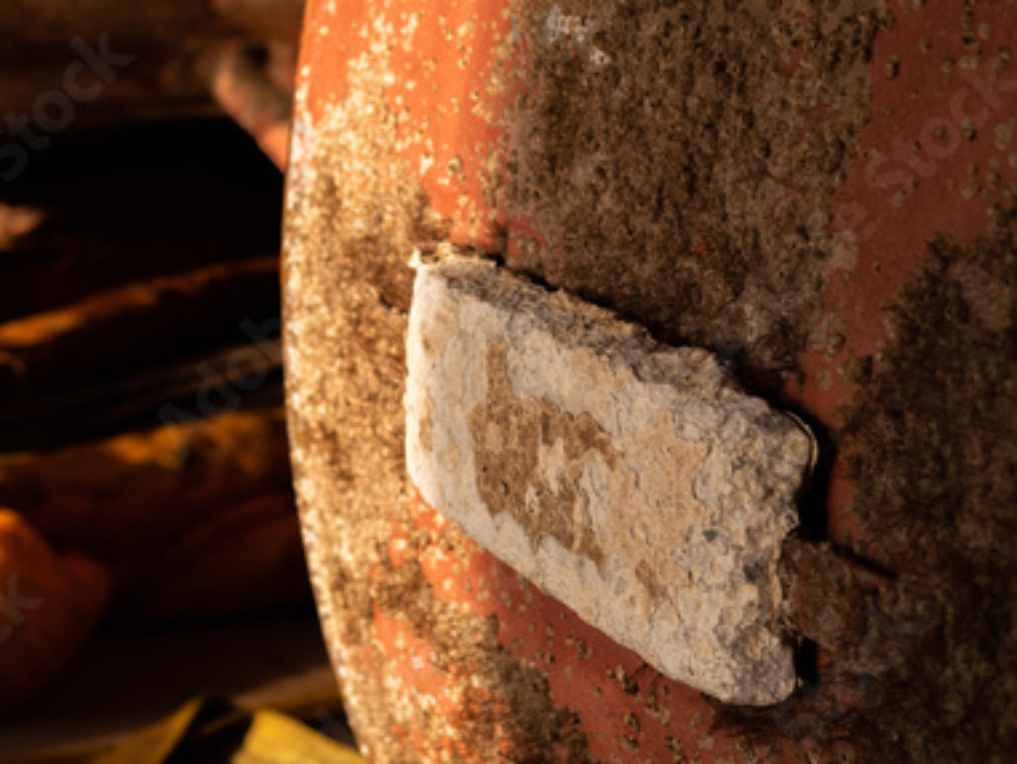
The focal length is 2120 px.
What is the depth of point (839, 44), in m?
0.525
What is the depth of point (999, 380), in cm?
48.6
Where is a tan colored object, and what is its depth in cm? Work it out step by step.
Position in the image: (609, 471)
Endpoints: (417, 289), (791, 653)
Size in pixels = sqrt((791 - 417)^2 + (653 - 289)^2) = 522 px
Actual size ≈ 14.0 cm
Depth = focal length * actual size / size in pixels = 2120 * 14.0 / 522 = 56.9 cm
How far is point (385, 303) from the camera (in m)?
0.703
